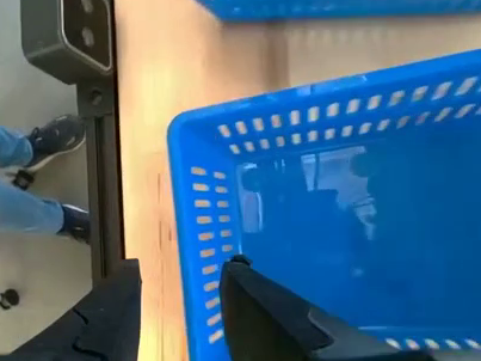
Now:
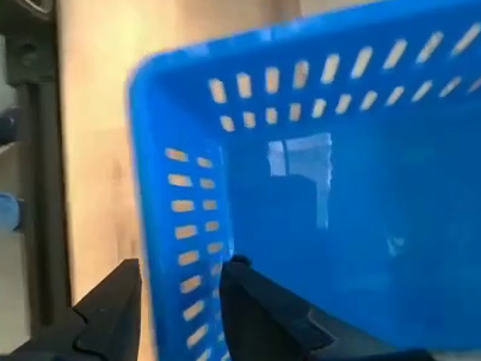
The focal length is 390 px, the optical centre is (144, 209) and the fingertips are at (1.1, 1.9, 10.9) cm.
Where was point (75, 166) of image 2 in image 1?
[128, 178]
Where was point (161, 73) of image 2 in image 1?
[191, 122]
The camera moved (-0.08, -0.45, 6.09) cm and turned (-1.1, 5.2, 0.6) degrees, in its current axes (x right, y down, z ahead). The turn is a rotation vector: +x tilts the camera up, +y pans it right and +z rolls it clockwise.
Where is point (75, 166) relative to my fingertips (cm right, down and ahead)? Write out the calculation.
Match in image 1: (128, 178)
Lens distortion: small
Corrected for the turn = (128, 178) rotated by (1.1, -5.2, -0.6) degrees = (92, 171)
Parallax in x = 92 - 75 = 17 px
Pixels from centre = 92 - 144 = -52 px
Depth = (focal length * move right - pixels from centre * move ahead) / parallax = (390 * (-0.08) - (-52) * 6.09) / 17 = (-31.2 - (-316.68)) / 17 = 285.48 / 17 = 16.8 cm
Right of the camera = (x - centre x) * depth / focal length = (75 - 144) * 16.8 / 390 = -3.0 cm
Down from the camera = (y - centre y) * depth / focal length = (166 - 209) * 16.8 / 390 = -1.9 cm
Offset = (right, down, depth) - fingertips = (-3.0, -1.9, 16.8) - (1.1, 1.9, 10.9) = (-4.1, -3.8, 5.9) cm
Between the fingers? no
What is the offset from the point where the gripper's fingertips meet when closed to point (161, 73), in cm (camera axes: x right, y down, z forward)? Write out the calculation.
Match in image 1: (191, 122)
Lens distortion: small
Corrected for the turn = (191, 122) rotated by (1.1, -5.2, -0.6) degrees = (155, 114)
Parallax in y = 114 - 73 = 41 px
Pixels from centre = 114 - 209 = -95 px
Depth = (focal length * move down - pixels from centre * move ahead) / parallax = (390 * (-0.45) - (-95) * 6.09) / 41 = (-175.5 - (-578.55)) / 41 = 403.05 / 41 = 9.8 cm
Right of the camera = (x - centre x) * depth / focal length = (161 - 144) * 9.8 / 390 = 0.4 cm
Down from the camera = (y - centre y) * depth / focal length = (73 - 209) * 9.8 / 390 = -3.4 cm
Offset = (right, down, depth) - fingertips = (0.4, -3.4, 9.8) - (1.1, 1.9, 10.9) = (-0.7, -5.3, -1.1) cm
Between the fingers? no
